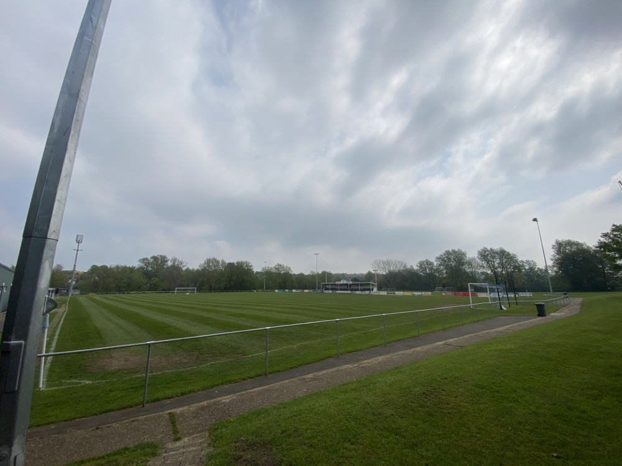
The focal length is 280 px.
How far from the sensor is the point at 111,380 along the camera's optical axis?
768 cm

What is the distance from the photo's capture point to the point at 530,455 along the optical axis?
342cm

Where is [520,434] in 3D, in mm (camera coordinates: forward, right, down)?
(3824, 2888, 2777)

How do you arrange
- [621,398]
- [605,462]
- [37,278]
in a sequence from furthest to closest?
[621,398] > [605,462] > [37,278]

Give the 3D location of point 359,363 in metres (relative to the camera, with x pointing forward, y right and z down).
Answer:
(8.16, 1.44, 3.85)

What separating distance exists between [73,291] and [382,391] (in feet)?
335

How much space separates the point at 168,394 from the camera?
632 cm

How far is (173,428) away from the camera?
4.59 metres

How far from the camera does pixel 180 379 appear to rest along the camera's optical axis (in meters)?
7.61

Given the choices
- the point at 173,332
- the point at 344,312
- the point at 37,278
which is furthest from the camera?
the point at 344,312

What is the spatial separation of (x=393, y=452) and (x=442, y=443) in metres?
0.70

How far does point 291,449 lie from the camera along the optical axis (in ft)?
11.7

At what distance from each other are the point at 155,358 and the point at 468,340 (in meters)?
11.8

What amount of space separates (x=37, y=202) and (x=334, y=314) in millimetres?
21778

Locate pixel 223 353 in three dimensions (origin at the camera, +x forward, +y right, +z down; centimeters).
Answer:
(1045, -329, 456)

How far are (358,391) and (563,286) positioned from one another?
102m

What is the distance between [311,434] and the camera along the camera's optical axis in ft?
12.7

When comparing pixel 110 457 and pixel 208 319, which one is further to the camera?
pixel 208 319

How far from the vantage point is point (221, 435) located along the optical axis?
4121 millimetres

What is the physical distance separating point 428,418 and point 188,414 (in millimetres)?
4182

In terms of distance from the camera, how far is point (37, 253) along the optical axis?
209cm

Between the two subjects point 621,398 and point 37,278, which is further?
point 621,398

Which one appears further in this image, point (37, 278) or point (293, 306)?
point (293, 306)
